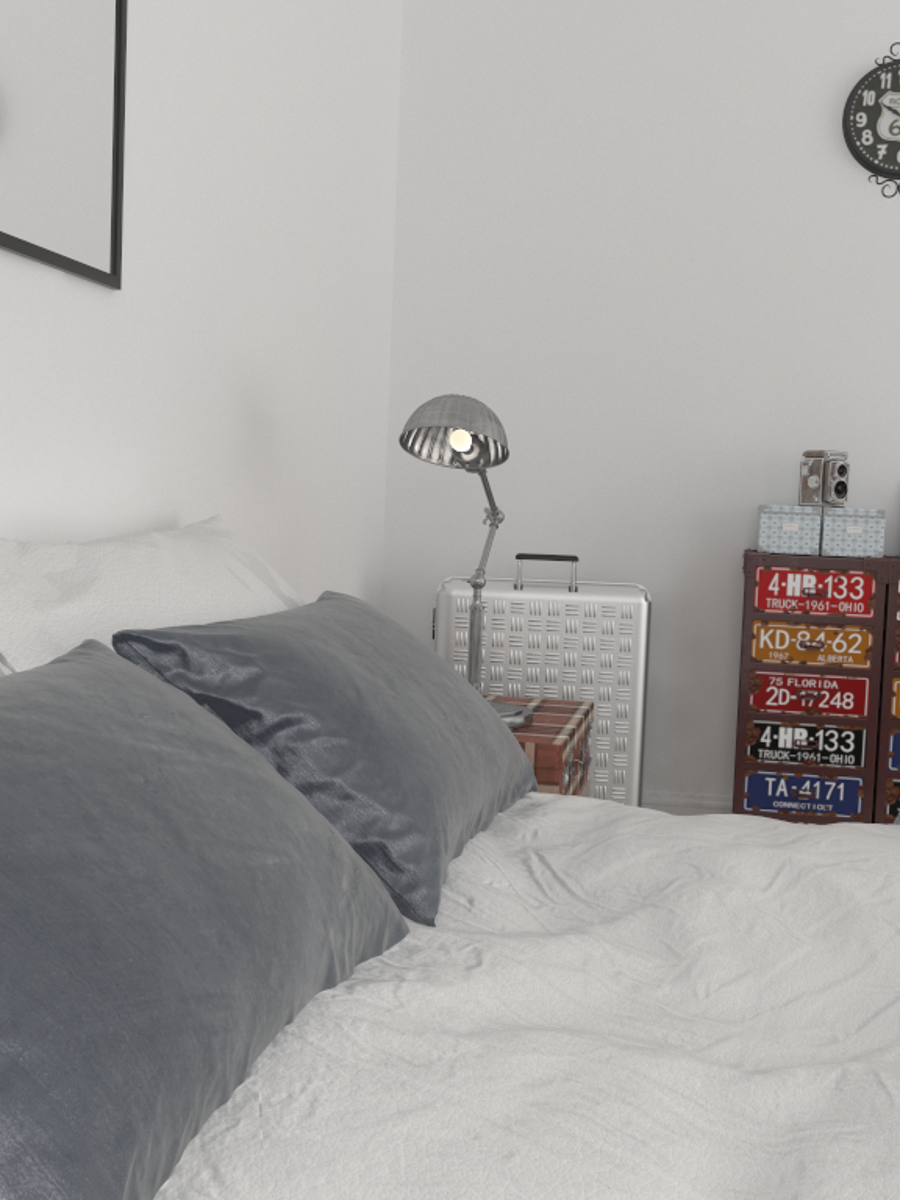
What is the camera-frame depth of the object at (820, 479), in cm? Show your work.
Edges: (824, 450), (824, 505)
Real size parallel to the image plane ≈ 15.0 cm
Size in pixels = 505 - 450 = 55 px
Focal length ≈ 1390 px
Distance from the camera = focal length × real size / size in pixels = 1390 × 15.0 / 55 = 379.1 cm
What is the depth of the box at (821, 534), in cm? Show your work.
Edges: (758, 528), (884, 534)
Real size parallel to the image plane ≈ 35.0 cm
Size in pixels = √((884 - 758)² + (534 - 528)²) = 126 px
Distance from the camera = focal length × real size / size in pixels = 1390 × 35.0 / 126 = 386.1 cm
